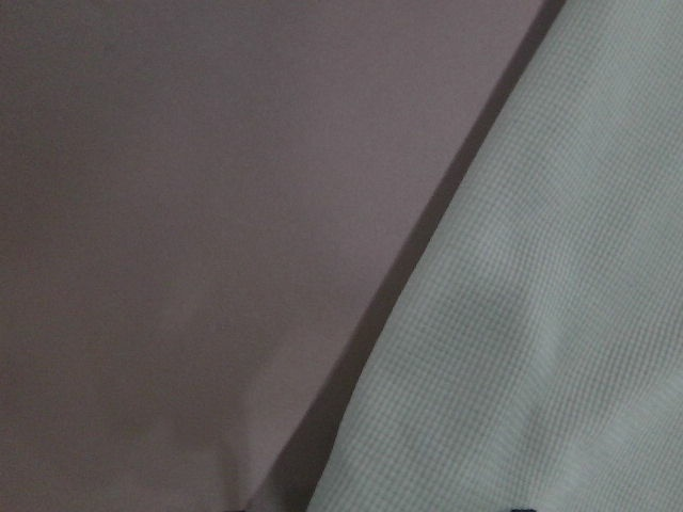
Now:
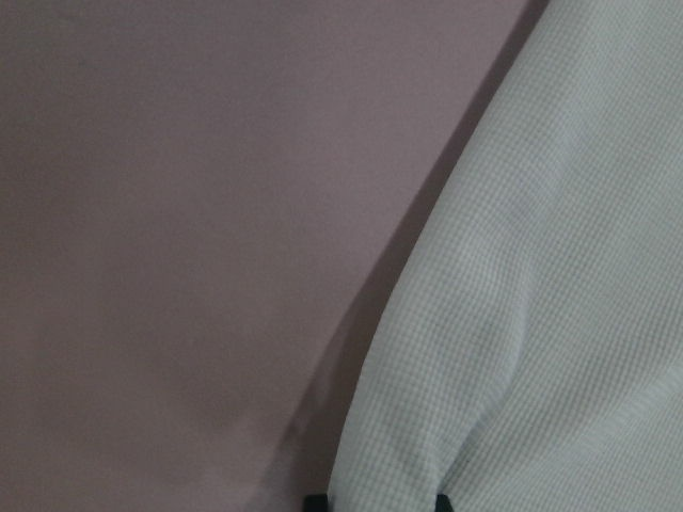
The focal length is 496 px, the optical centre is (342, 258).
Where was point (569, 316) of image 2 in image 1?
[590, 305]
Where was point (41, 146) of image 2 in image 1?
[66, 129]
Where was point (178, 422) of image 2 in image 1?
[200, 406]
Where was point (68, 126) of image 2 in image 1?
[94, 109]
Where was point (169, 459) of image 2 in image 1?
[190, 442]
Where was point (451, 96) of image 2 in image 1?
[474, 84]
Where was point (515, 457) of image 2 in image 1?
[536, 444]
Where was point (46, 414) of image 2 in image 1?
[69, 395]
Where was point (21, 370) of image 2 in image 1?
[46, 351]
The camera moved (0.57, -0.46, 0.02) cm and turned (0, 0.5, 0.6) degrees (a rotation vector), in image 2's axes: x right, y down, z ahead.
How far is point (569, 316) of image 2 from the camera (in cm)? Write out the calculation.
Match in image 1: (590, 305)
Lens distortion: small
Without the rotation = (590, 305) rotated by (0, -0.5, -0.6) degrees = (585, 302)
Parallax in x = 585 - 569 = 16 px
Pixels from centre = 585 - 342 = 243 px
Depth = (focal length · move right - pixels from centre · move ahead) / parallax = (496 · 0.57 - 243 · 0.02) / 16 = (282.72 - 4.86) / 16 = 277.86 / 16 = 17.4 cm
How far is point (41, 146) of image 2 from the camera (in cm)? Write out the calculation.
Match in image 1: (66, 129)
Lens distortion: small
Without the rotation = (66, 129) rotated by (0, -0.5, -0.6) degrees = (59, 131)
Parallax in x = 59 - 41 = 18 px
Pixels from centre = 59 - 342 = -283 px
Depth = (focal length · move right - pixels from centre · move ahead) / parallax = (496 · 0.57 - (-283) · 0.02) / 18 = (282.72 - (-5.66)) / 18 = 288.38 / 18 = 16.0 cm
